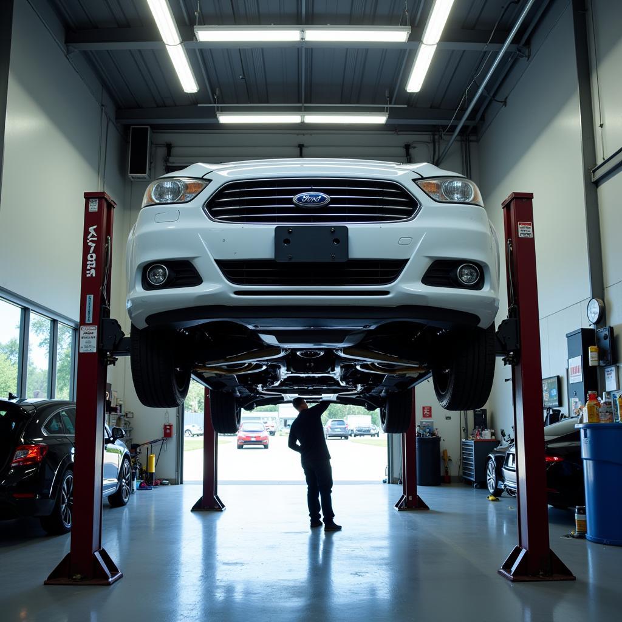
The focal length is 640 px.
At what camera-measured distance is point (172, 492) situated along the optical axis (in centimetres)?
1041

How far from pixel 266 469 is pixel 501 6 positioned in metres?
10.8

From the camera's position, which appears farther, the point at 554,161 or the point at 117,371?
the point at 117,371

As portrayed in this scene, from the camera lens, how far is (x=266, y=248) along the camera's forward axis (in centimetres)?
268

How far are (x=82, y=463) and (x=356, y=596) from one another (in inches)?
72.0

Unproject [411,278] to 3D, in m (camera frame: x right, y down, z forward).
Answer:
(0.42, -0.14, 2.69)

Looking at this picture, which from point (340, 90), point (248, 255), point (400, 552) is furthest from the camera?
point (340, 90)

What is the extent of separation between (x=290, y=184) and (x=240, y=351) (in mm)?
1109

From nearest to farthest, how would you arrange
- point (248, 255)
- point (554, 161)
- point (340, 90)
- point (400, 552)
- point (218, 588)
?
point (248, 255)
point (218, 588)
point (400, 552)
point (554, 161)
point (340, 90)

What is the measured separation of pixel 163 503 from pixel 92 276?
5590mm

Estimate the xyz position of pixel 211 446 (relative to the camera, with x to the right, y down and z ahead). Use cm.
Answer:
(-125, 171, 810)

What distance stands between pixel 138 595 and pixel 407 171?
2805 millimetres

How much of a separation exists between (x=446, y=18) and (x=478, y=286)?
618cm

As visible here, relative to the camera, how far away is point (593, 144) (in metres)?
8.35

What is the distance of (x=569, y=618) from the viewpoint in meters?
3.26

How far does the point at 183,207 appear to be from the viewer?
281cm

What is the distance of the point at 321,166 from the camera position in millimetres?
2932

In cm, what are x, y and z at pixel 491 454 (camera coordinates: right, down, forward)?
(268, 212, 954)

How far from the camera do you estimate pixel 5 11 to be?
7.96 m

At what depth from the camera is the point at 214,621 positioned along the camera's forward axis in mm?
3232

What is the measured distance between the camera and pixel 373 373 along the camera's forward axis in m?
4.61

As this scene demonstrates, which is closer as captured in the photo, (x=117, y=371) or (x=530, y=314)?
(x=530, y=314)

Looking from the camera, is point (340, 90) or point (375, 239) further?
point (340, 90)
